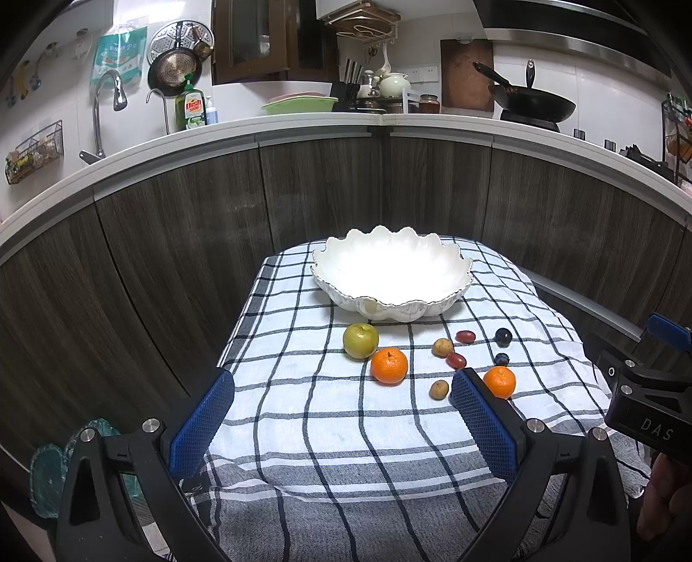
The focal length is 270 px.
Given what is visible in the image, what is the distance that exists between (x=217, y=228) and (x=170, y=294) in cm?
19.1

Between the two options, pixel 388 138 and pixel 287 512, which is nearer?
pixel 287 512

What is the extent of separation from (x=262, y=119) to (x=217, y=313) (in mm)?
495

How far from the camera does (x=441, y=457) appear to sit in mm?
222

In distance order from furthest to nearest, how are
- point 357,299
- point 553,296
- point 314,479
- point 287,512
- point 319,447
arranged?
point 553,296 > point 357,299 > point 319,447 > point 314,479 > point 287,512

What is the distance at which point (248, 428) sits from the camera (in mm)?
264

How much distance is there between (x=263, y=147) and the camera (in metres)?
0.546

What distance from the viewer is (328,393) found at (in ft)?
1.007

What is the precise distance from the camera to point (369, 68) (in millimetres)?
1059

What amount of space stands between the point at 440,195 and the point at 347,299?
0.547 metres

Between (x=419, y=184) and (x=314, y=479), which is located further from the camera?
(x=419, y=184)

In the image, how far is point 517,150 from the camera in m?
0.484

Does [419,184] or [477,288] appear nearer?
[477,288]

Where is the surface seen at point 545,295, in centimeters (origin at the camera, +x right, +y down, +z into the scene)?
(56.6, 0.2, 58.5)

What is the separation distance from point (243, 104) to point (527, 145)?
3.545 feet

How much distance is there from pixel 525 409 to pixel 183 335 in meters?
0.721

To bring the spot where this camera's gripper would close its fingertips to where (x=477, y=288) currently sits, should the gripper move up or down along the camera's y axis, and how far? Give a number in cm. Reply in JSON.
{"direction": "up", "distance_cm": 4.7}

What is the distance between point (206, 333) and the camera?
0.639m

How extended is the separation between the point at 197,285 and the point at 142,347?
0.721 feet

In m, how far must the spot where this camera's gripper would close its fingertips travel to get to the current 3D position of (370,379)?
0.208

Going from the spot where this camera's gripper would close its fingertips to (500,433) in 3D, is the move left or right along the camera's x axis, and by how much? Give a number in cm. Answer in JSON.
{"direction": "right", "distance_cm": 5.0}

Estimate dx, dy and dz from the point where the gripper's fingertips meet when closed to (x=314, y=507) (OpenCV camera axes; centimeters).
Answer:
(-2.7, 17.0, 6.4)

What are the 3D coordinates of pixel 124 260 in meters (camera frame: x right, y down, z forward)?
(-0.463, -0.072, 0.421)

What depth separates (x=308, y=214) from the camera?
28.47 inches

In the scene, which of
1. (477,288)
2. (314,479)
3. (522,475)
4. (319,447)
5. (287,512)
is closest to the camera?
(522,475)

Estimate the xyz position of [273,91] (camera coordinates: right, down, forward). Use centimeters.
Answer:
(-32.1, -93.5, 93.1)

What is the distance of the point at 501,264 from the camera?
0.538 metres
